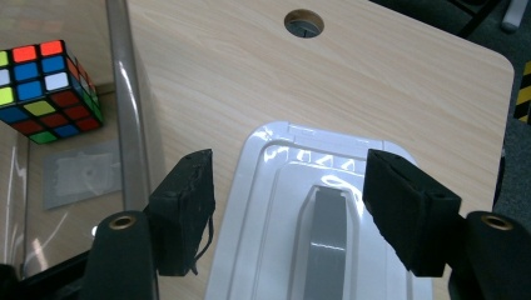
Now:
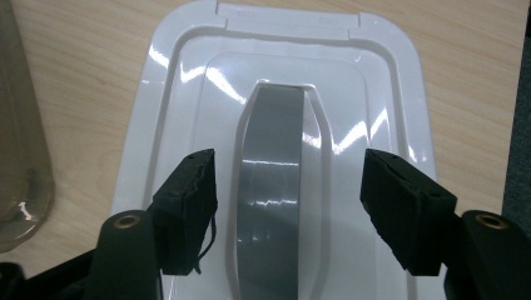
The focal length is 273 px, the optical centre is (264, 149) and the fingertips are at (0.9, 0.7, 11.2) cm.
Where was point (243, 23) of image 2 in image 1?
[305, 140]
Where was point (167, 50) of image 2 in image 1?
[255, 153]
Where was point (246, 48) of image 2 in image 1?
[305, 157]
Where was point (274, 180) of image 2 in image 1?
[330, 261]
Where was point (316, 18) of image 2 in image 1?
[354, 141]
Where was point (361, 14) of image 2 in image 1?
[384, 141]
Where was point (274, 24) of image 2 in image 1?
[326, 143]
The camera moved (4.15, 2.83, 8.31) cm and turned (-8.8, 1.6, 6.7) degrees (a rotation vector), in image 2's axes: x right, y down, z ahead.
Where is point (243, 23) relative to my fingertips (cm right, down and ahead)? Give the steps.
Match in image 1: (305, 140)
Lens distortion: small
With the camera's turn undone = (305, 140) rotated by (8.8, -1.6, -6.7) degrees = (294, 93)
Parallax in y = 93 - 23 = 70 px
Pixels from centre = 93 - 149 = -56 px
Depth = (focal length · move down - pixels from centre · move ahead) / parallax = (273 · 2.83 - (-56) · 8.31) / 70 = (772.59 - (-465.36)) / 70 = 1237.95 / 70 = 17.7 cm
Right of the camera = (x - centre x) · depth / focal length = (243 - 264) · 17.7 / 273 = -1.4 cm
Down from the camera = (y - centre y) · depth / focal length = (23 - 149) · 17.7 / 273 = -8.2 cm
Offset = (right, down, depth) - fingertips = (-1.4, -8.2, 17.7) - (0.9, 0.7, 11.2) = (-2.3, -8.9, 6.5) cm
If I closed now, would that point be between the fingertips? no
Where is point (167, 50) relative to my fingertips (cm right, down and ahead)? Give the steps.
Match in image 1: (255, 153)
Lens distortion: small
With the camera's turn undone = (255, 153) rotated by (8.8, -1.6, -6.7) degrees = (245, 112)
Parallax in x = 245 - 167 = 78 px
Pixels from centre = 245 - 264 = -19 px
Depth = (focal length · move right - pixels from centre · move ahead) / parallax = (273 · 4.15 - (-19) · 8.31) / 78 = (1132.95 - (-157.89)) / 78 = 1290.84 / 78 = 16.5 cm
Right of the camera = (x - centre x) · depth / focal length = (167 - 264) · 16.5 / 273 = -5.9 cm
Down from the camera = (y - centre y) · depth / focal length = (50 - 149) · 16.5 / 273 = -6.0 cm
Offset = (right, down, depth) - fingertips = (-5.9, -6.0, 16.5) - (0.9, 0.7, 11.2) = (-6.8, -6.7, 5.3) cm
If I closed now, would that point be between the fingertips? no
